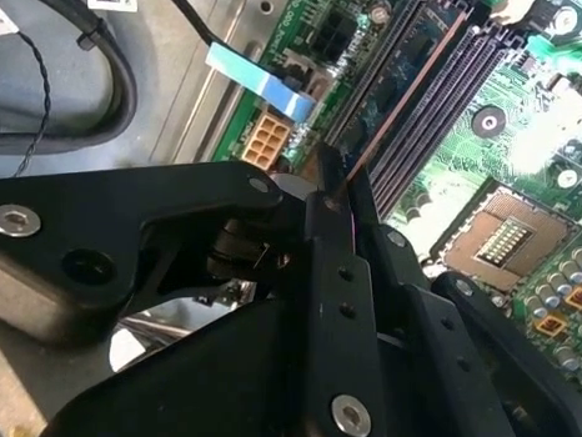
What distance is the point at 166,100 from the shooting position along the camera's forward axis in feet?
0.599

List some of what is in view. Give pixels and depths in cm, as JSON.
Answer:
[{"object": "ram", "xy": [399, 81], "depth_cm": 15.7}]

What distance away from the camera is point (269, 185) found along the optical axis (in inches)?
4.63

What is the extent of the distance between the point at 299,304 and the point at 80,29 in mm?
125

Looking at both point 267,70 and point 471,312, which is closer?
point 471,312

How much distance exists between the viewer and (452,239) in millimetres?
194

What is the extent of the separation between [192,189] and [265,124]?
0.227ft

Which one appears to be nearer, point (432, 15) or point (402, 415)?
point (402, 415)

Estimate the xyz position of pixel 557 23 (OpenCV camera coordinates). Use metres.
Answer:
(0.084, -0.062, 0.148)

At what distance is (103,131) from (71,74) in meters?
0.023

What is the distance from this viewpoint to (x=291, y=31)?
0.504ft

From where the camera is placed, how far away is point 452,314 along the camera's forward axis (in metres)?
0.094

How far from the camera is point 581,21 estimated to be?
0.485 ft

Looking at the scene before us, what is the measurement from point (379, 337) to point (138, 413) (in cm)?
4.7

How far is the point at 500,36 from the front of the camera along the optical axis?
0.454 feet

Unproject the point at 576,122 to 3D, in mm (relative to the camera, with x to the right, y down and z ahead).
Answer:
(101, -34, 167)

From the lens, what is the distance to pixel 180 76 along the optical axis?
0.178 metres

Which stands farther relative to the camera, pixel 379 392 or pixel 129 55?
pixel 129 55
